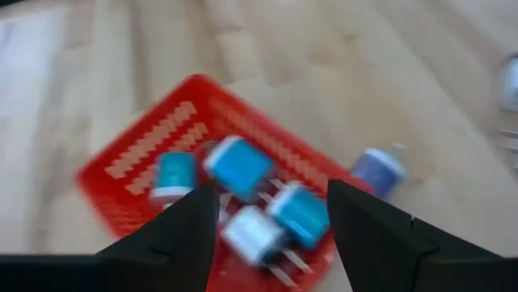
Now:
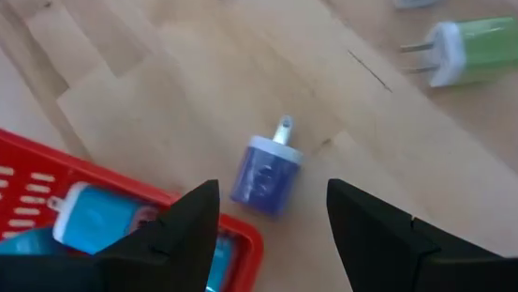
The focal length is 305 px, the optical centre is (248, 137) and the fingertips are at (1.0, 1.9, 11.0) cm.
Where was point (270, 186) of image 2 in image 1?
[381, 177]
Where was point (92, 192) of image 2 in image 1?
[242, 146]
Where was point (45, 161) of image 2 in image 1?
[216, 115]
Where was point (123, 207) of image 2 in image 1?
[261, 160]
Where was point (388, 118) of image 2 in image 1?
[474, 180]
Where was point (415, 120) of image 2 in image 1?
[497, 188]
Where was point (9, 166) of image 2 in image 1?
[196, 108]
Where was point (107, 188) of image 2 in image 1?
[253, 145]
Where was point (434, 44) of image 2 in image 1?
out of view
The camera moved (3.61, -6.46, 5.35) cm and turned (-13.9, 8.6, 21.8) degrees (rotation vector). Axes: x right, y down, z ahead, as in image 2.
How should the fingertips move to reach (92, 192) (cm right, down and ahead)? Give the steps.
Match in image 1: (242, 146)
Lens distortion: small
Without the rotation = (242, 146) rotated by (13.9, -8.6, -21.8) degrees = (186, 83)
Shift in y = 83 - 192 = -109 px
Pixels from centre = 83 - 137 = -54 px
Depth = (focal length * move down - pixels from centre * move ahead) / shift = (305 * (-6.46) - (-54) * 5.35) / (-109) = (-1970.3 - (-288.9)) / (-109) = -1681.4 / (-109) = 15.4 cm
Right of the camera = (x - centre x) * depth / focal length = (92 - 248) * 15.4 / 305 = -7.9 cm
Down from the camera = (y - centre y) * depth / focal length = (192 - 137) * 15.4 / 305 = 2.8 cm
Offset = (right, down, depth) - fingertips = (-7.9, 2.8, 15.4) - (1.0, 1.9, 11.0) = (-8.9, 0.9, 4.4) cm
Is that point where the fingertips would close? no
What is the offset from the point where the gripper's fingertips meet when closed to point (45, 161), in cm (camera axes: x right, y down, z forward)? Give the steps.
Match in image 1: (216, 115)
Lens distortion: small
Without the rotation = (216, 115) rotated by (13.9, -8.6, -21.8) degrees = (146, 62)
Shift in x = 146 - 45 = 101 px
Pixels from centre = 146 - 248 = -102 px
Depth = (focal length * move right - pixels from centre * move ahead) / shift = (305 * 3.61 - (-102) * 5.35) / 101 = (1101.05 - (-545.7)) / 101 = 1646.75 / 101 = 16.3 cm
Right of the camera: about -11.0 cm
Down from the camera: about 1.3 cm
Offset = (right, down, depth) - fingertips = (-11.0, 1.3, 16.3) - (1.0, 1.9, 11.0) = (-12.0, -0.6, 5.3) cm
Is that point where the fingertips would close? no
